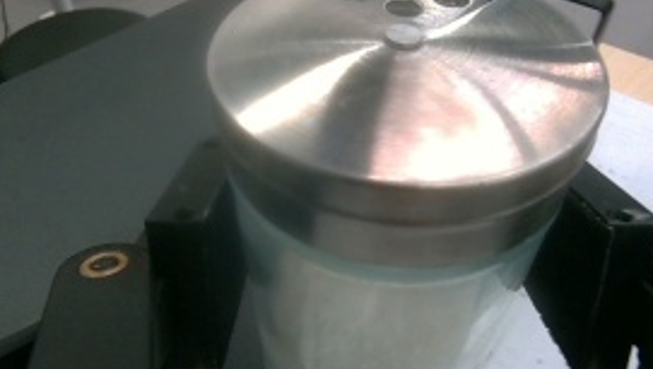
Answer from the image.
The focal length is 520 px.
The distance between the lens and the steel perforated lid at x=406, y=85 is 51 millimetres.
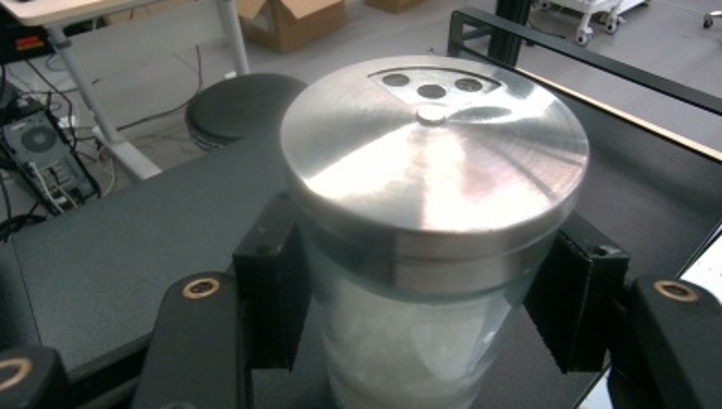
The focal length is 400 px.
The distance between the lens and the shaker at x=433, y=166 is 49 millimetres.
